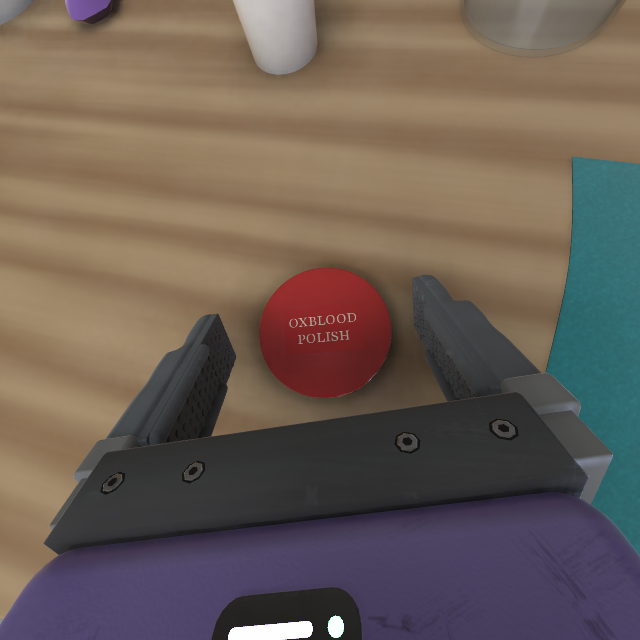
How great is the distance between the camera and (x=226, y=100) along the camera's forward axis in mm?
230

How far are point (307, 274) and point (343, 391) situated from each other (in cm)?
6.9

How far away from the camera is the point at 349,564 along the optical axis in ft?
0.140

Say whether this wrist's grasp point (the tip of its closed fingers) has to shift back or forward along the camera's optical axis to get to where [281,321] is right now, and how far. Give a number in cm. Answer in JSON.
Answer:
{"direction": "forward", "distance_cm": 1.9}

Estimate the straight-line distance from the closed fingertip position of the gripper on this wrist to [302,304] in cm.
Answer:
2.3

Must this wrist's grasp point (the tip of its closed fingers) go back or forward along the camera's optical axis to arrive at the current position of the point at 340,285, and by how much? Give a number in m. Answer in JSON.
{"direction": "forward", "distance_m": 0.019}

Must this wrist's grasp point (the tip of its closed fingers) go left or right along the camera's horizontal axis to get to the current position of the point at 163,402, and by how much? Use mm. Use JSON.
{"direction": "left", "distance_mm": 50}

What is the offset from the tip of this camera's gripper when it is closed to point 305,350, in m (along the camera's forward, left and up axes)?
(0.013, 0.007, -0.017)

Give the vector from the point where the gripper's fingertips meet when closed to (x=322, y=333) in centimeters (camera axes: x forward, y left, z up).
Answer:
(1.4, -0.2, -0.8)

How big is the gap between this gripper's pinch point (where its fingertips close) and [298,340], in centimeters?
2.1

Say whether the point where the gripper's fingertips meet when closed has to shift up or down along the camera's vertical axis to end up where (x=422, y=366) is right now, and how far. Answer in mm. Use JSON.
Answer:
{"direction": "down", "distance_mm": 26}

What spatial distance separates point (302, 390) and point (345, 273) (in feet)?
0.228

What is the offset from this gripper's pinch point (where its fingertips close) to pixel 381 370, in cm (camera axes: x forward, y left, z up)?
(1.5, -3.5, -2.8)

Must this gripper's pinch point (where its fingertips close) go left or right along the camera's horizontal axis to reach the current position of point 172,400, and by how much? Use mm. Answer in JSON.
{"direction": "left", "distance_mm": 47}

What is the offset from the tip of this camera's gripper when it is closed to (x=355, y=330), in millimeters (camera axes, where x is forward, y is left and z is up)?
(12, -20, -6)

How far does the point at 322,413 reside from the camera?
0.548 ft

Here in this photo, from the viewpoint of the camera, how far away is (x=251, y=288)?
0.625 feet

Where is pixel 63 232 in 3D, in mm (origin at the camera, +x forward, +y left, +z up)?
(220, 186, 63)

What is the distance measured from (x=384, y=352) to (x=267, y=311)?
69 mm

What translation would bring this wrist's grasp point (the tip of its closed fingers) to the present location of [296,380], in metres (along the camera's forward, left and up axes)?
(0.010, 0.012, -0.033)
